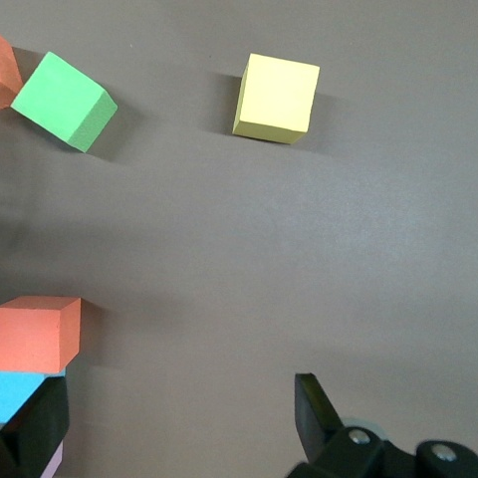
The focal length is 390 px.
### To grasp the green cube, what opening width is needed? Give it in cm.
The real-world width of the green cube is close to 7.8 cm.

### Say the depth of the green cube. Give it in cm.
The distance from the camera to the green cube comes out to 33.8 cm.

